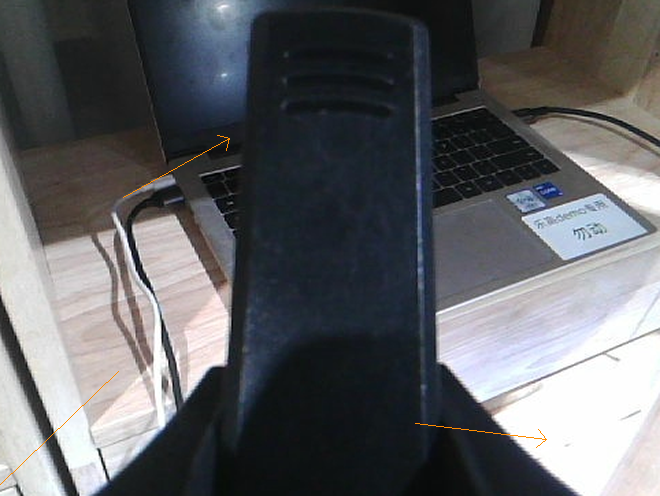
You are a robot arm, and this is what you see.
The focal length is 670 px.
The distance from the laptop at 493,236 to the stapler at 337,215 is 41.1 centimeters.
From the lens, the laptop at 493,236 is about 49.9 centimeters away.
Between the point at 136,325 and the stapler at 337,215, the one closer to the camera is the stapler at 337,215.
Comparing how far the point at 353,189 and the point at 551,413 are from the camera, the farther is the point at 551,413.
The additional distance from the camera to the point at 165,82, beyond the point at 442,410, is 42.2 centimeters.
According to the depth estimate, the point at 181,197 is 52.1 centimeters from the camera.
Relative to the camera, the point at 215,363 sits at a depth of 41.7 centimeters.
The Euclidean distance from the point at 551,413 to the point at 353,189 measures 60.6 centimeters.
